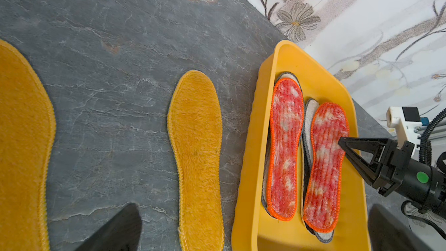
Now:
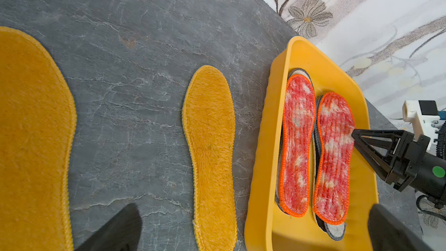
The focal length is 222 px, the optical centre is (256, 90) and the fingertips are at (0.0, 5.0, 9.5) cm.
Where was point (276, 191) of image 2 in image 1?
[264, 195]
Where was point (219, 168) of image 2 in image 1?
[205, 174]
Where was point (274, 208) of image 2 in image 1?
[260, 212]
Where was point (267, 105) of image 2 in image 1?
[255, 109]
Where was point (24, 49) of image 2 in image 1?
[0, 55]
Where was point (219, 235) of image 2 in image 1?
[205, 242]
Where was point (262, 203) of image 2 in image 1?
[248, 207]
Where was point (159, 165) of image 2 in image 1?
[143, 173]
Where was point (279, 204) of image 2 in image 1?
[266, 208]
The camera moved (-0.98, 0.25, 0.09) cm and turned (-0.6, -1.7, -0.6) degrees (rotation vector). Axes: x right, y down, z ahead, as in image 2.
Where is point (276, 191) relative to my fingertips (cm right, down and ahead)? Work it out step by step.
Same point in image 1: (264, 195)
Lens distortion: small
With the camera's turn undone = (264, 195) rotated by (0.6, 1.7, 0.6) degrees = (269, 192)
Shift in x = 269 - 276 = -7 px, too small to triangulate
Depth ~ 31.2 cm
Right of the camera ~ 2.8 cm
Down from the camera ~ 13.2 cm
Offset = (right, down, depth) - fingertips = (2.8, 13.2, 31.2) - (0.0, 5.0, 9.5) = (2.8, 8.2, 21.7) cm
Between the fingers? no
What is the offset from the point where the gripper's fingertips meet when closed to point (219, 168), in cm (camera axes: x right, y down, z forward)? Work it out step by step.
Same point in image 1: (205, 174)
Lens distortion: small
With the camera's turn undone = (205, 174) rotated by (0.6, 1.7, 0.6) degrees = (211, 170)
Shift in x = 211 - 219 = -8 px, too small to triangulate
Depth ~ 28.7 cm
Right of the camera ~ -4.8 cm
Down from the camera ~ 9.4 cm
Offset = (right, down, depth) - fingertips = (-4.8, 9.4, 28.7) - (0.0, 5.0, 9.5) = (-4.8, 4.4, 19.2) cm
Between the fingers? no
